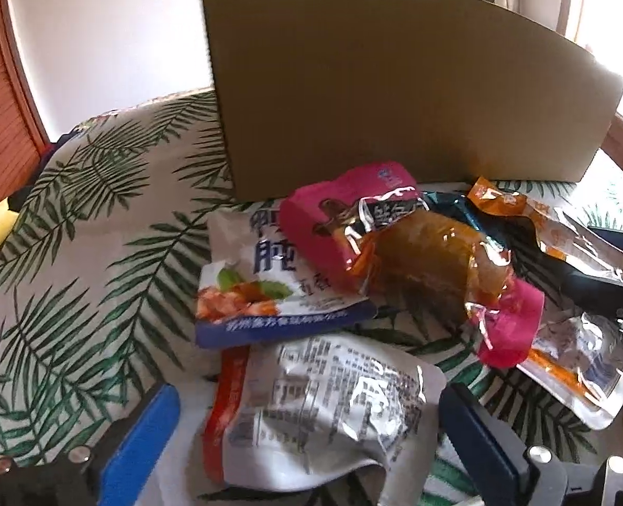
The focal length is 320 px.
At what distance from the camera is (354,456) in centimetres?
8.1

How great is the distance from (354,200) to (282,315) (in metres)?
0.058

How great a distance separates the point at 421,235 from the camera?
12.0 centimetres

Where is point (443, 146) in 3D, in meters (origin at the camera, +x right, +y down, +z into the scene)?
(0.077, -0.065, 0.172)

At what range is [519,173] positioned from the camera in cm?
20.1

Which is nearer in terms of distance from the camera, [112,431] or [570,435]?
[112,431]

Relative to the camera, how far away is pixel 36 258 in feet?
0.508

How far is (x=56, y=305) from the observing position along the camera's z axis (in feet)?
0.430

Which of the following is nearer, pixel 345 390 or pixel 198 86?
pixel 345 390

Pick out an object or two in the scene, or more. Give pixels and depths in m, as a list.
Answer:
- tall brown cardboard box [392, 89]: 0.138 m
- brown snack [418, 262]: 0.118 m
- palm-leaf printed tabletop [67, 262]: 0.151 m

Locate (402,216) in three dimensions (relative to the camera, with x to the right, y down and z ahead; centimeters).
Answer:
(3.8, -1.6, 13.1)

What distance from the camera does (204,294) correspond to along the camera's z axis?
11.8cm

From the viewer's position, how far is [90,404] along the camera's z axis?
0.324 ft

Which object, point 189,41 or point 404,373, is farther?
point 189,41

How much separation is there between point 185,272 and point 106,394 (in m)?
0.068

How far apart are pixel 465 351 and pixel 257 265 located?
0.094 meters

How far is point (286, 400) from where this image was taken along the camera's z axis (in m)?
0.092

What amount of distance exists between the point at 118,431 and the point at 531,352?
15.3 cm
